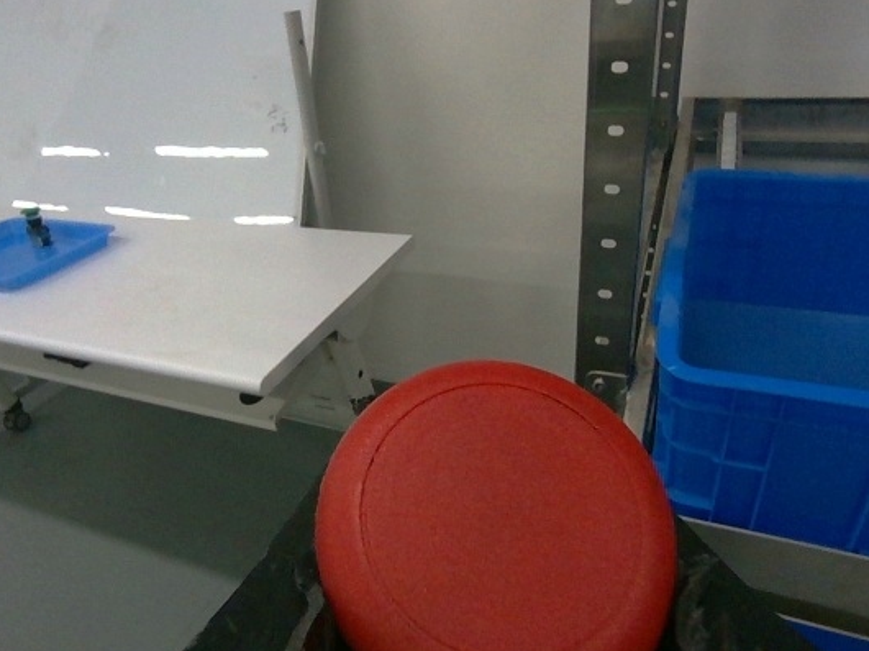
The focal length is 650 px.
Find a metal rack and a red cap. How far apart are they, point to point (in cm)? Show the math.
Metal rack: pixel (623, 133), depth ≈ 54.0 cm
Red cap: pixel (495, 517), depth ≈ 6.8 cm
Offset across the image ≈ 23.0 cm
Depth offset = 54.0 − 6.8 = 47.2 cm
Total distance = √(offset across the image² + depth offset²) = √(23.0² + 47.2²) = 52.5 cm
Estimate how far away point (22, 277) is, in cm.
113.7
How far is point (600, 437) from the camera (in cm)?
7.3
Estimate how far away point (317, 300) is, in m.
1.001
